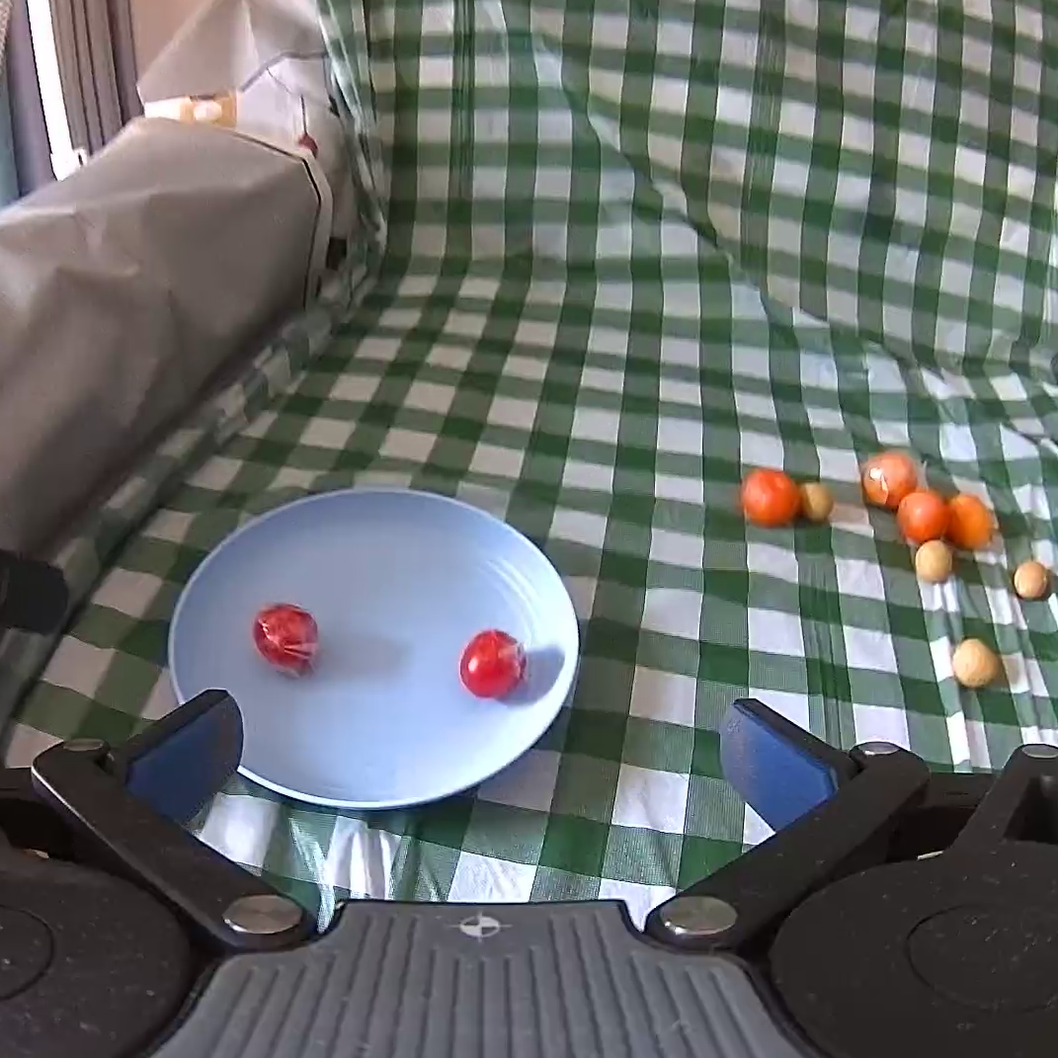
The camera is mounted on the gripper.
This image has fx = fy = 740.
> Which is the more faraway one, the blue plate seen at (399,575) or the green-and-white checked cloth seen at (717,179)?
green-and-white checked cloth
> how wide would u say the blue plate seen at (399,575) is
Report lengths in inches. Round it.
8
